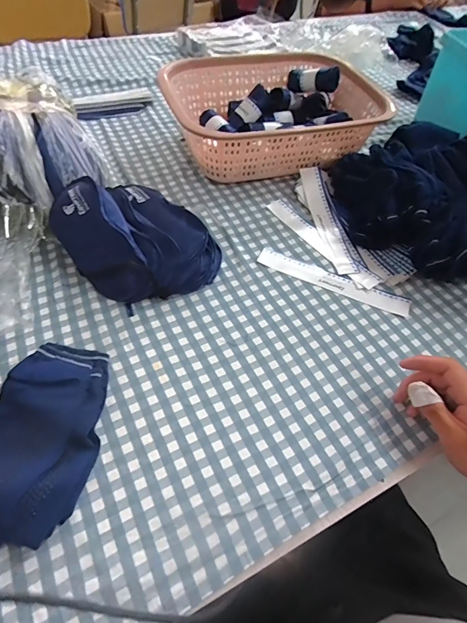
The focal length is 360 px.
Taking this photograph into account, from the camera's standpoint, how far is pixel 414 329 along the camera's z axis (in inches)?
18.56

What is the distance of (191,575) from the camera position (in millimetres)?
304

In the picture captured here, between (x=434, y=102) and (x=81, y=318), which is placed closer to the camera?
(x=81, y=318)

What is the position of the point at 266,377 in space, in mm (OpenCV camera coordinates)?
(38, 77, 417)

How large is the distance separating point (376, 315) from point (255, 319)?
16.6 cm

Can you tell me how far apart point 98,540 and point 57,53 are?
103.3cm

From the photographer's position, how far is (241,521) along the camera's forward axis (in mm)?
329

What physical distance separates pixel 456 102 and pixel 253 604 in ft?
3.05

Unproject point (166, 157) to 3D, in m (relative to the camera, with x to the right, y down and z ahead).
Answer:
(-0.123, -0.283, 0.655)

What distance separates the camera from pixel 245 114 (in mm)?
661

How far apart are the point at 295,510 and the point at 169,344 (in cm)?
22.3

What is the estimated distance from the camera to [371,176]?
52.8 centimetres

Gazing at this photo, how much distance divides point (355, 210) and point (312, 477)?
0.40m

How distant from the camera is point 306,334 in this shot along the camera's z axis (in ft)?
1.50

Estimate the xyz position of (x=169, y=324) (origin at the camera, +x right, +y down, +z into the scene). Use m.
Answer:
(-0.081, 0.016, 0.450)

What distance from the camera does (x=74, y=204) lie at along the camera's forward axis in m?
0.46

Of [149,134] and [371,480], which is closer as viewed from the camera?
[371,480]

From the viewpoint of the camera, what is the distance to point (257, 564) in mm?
311

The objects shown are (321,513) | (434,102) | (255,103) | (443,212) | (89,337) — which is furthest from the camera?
(434,102)

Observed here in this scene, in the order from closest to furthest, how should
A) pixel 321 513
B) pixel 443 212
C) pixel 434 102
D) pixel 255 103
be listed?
1. pixel 321 513
2. pixel 443 212
3. pixel 255 103
4. pixel 434 102

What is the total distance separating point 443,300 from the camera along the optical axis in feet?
1.66

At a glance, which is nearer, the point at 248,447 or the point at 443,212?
the point at 248,447

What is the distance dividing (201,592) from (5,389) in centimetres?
26.7
